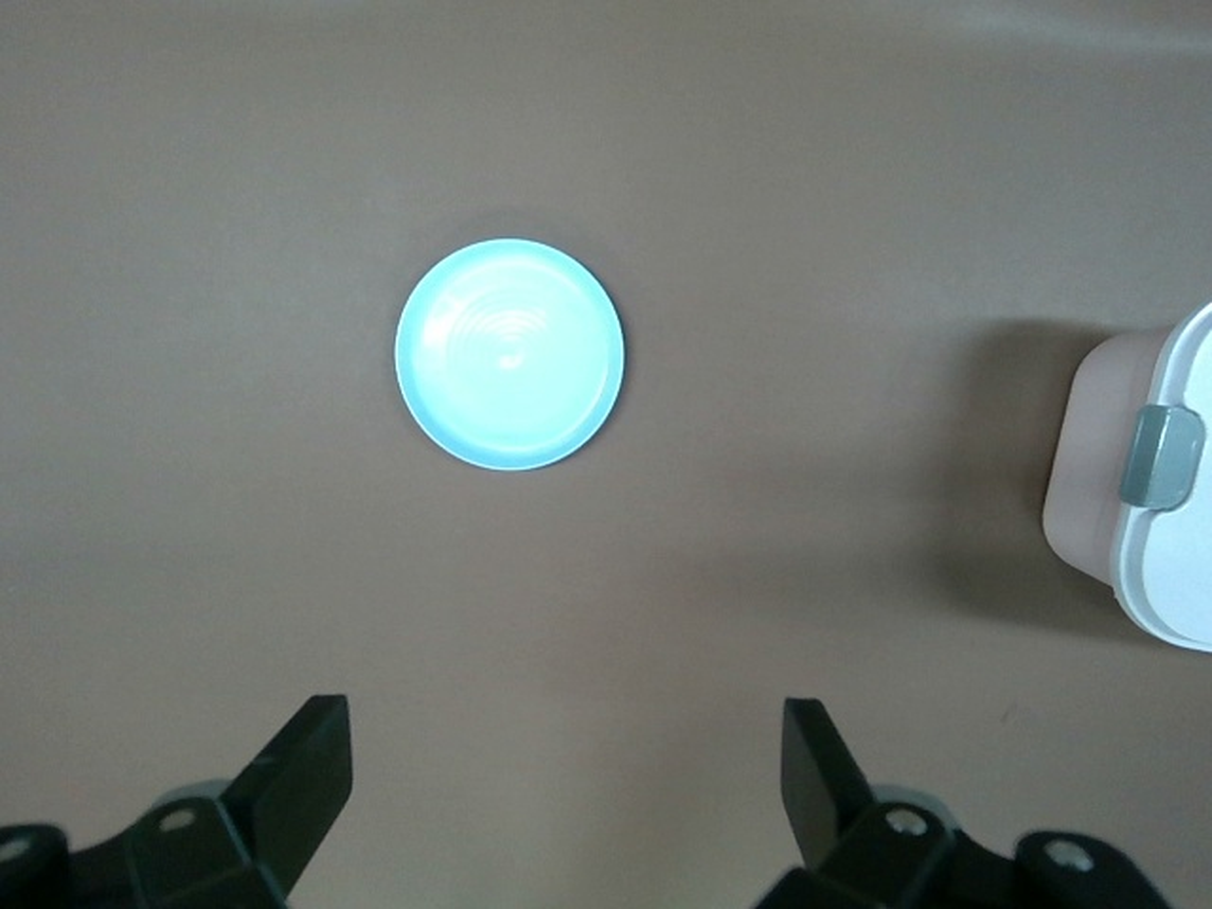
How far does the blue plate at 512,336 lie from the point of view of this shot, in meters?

Approx. 0.602 meters.

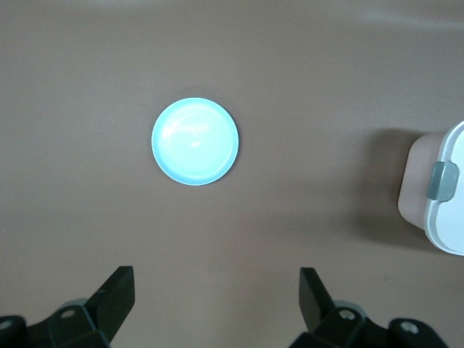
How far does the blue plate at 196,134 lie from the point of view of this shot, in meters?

Approx. 0.607 meters.

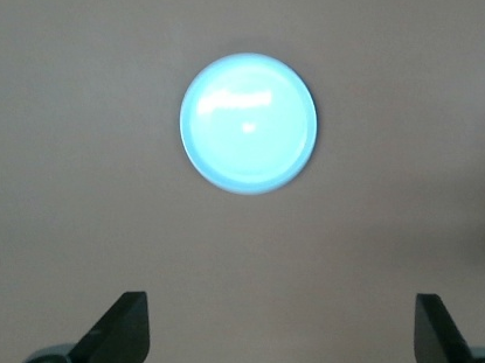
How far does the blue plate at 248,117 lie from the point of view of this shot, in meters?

Approx. 0.625 meters.

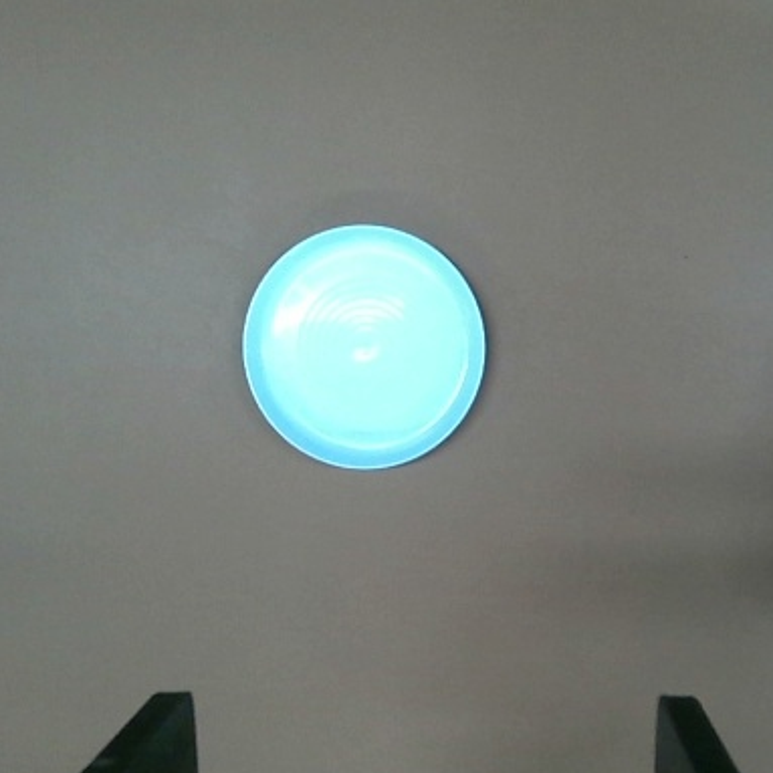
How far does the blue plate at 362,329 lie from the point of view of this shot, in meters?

Approx. 0.607 meters.

